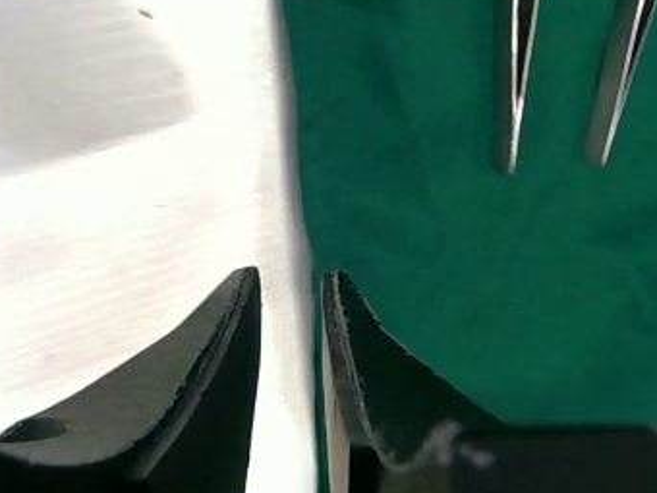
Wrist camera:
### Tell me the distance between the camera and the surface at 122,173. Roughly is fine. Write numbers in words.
Eighteen centimetres

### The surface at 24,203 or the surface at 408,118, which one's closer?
The surface at 24,203

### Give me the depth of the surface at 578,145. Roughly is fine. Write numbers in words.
Twenty-four centimetres

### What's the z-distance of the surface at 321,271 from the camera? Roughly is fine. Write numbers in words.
Twenty-two centimetres

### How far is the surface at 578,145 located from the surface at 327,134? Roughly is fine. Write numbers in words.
Nine centimetres

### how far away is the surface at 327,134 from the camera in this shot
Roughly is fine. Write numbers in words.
Twenty centimetres

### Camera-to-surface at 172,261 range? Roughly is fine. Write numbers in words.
Twenty centimetres

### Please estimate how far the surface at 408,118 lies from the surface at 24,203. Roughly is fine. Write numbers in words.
Ten centimetres

